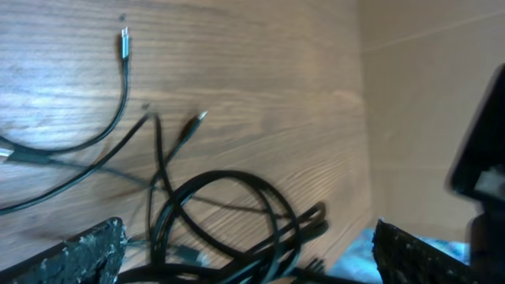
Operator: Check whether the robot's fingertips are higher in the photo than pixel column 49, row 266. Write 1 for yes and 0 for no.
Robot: 1.
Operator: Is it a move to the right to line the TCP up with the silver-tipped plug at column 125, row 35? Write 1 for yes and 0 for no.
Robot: 0
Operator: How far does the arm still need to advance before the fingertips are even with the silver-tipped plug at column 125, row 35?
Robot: 8.7 in along the approach axis.
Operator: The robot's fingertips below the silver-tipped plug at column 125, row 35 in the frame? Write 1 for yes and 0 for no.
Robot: 1.
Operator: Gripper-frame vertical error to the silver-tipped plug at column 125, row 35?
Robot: It's 2.2 in up in the gripper's frame.
